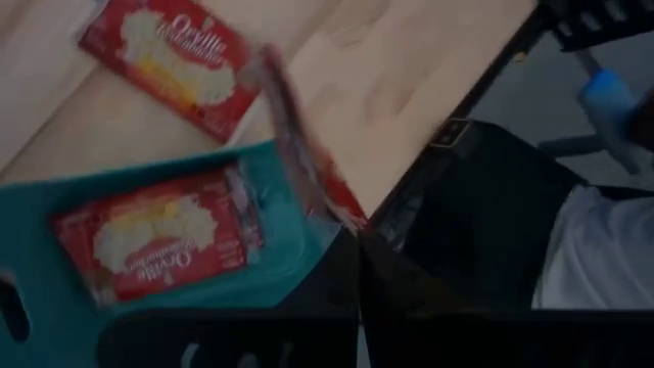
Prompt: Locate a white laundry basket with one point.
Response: This photo doesn't show any white laundry basket.

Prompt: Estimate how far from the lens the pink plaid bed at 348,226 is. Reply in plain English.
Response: No pink plaid bed in view, so I can't say.

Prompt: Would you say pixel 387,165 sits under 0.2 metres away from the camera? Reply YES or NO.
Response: NO.

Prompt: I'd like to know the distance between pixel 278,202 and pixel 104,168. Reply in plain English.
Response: The vector from pixel 278,202 to pixel 104,168 has a length of 0.180 metres.

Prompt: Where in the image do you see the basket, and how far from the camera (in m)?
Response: 41,193, 0.257 metres

